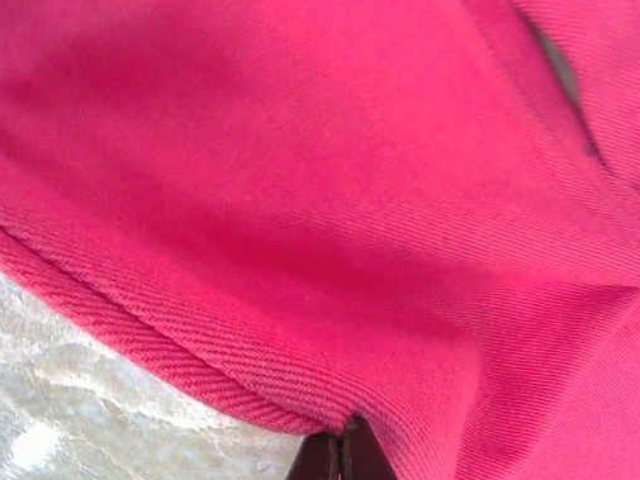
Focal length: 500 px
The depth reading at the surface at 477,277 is 19.4 centimetres.
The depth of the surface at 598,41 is 17.5 centimetres.
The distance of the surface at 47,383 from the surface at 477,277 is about 17.6 centimetres.
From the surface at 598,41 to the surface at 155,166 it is 16.1 centimetres.
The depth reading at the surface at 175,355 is 9.6 centimetres.
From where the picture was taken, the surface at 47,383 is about 19.8 centimetres away.
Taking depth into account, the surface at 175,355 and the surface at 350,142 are 11.1 centimetres apart.
